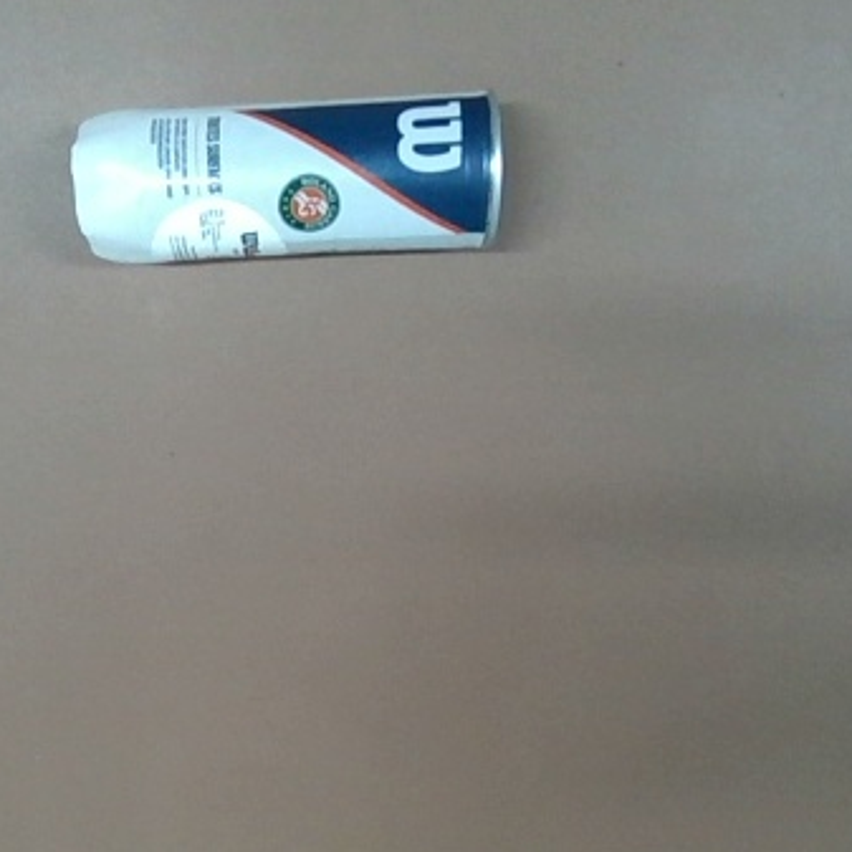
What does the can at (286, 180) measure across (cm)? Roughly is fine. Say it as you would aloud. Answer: Seven centimetres.
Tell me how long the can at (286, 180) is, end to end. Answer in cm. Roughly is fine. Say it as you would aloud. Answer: Twenty-one centimetres.
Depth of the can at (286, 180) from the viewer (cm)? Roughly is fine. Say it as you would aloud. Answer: Forty-seven centimetres.
